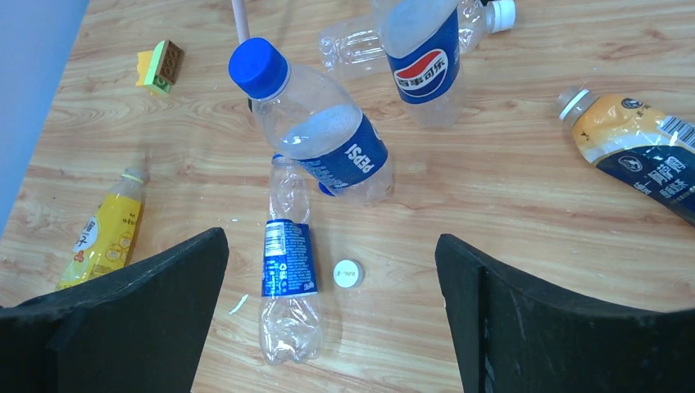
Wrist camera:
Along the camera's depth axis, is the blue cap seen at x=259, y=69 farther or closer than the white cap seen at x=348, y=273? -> closer
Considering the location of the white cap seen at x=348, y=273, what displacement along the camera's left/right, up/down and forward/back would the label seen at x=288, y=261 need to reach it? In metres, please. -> 0.061 metres to the right; 0.017 metres down; 0.022 metres forward
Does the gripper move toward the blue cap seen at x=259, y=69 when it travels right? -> no
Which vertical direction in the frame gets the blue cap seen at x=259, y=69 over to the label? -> down
